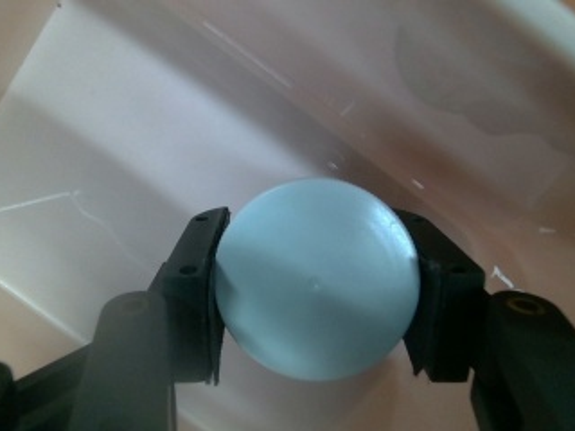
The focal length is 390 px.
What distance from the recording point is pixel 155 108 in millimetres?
156

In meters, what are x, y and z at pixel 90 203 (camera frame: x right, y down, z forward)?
(-0.084, -0.005, 0.163)

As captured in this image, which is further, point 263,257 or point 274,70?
point 274,70

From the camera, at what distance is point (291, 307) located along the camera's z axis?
0.078 meters

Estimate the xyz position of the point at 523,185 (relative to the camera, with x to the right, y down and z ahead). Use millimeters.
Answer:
(95, -12, 160)

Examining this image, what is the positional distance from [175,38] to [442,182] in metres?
0.120

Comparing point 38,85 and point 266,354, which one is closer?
point 266,354

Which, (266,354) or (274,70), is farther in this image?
(274,70)

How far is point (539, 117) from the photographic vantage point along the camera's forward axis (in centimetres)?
15.5

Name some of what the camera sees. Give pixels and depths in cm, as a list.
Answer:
- pale blue ball (315, 277): 7.8 cm

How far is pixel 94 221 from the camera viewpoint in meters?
0.165

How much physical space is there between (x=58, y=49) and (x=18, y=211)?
70mm

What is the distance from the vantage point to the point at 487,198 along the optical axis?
0.161 m

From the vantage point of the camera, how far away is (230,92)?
0.504 feet

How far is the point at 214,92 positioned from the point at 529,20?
0.401 feet

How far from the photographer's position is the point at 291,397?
179 mm

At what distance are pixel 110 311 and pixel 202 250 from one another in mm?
22

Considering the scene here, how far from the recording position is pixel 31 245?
16.7cm
